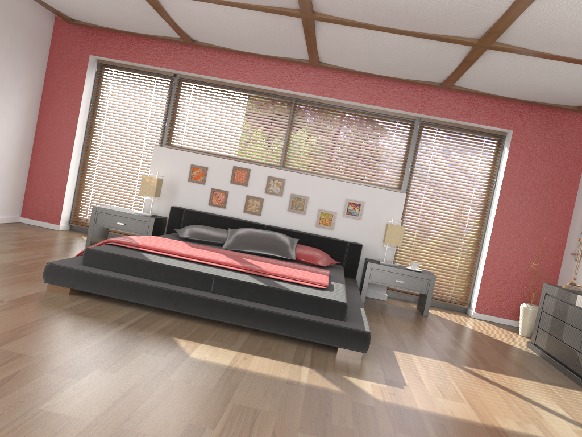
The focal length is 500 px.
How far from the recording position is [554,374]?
12.4ft

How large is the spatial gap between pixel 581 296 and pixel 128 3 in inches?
178

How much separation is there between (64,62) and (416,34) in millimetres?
4184

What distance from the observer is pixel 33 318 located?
2.76 metres

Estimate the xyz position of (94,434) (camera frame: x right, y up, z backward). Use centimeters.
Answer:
(-67, -74, -172)

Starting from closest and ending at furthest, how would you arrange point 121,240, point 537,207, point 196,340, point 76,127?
point 196,340 → point 121,240 → point 537,207 → point 76,127

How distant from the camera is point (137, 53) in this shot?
587 centimetres

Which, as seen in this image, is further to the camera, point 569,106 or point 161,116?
point 161,116

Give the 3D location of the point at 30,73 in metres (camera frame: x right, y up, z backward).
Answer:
(-2.95, 1.64, -5.70)

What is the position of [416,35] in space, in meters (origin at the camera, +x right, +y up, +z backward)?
(0.99, 1.44, -3.98)

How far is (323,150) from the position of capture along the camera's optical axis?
234 inches

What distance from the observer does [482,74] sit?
181 inches

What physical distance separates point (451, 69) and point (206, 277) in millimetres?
2994

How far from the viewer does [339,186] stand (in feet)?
18.3

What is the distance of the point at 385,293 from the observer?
5577 mm

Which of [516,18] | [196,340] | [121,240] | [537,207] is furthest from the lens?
[537,207]

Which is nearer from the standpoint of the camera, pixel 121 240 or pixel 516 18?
pixel 516 18

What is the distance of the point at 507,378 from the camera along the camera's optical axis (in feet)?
11.3

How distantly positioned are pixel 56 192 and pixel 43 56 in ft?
5.18

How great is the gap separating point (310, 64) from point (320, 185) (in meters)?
1.31

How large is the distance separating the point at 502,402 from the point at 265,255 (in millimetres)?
2513

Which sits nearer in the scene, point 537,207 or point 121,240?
point 121,240

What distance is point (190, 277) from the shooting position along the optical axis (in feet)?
11.2
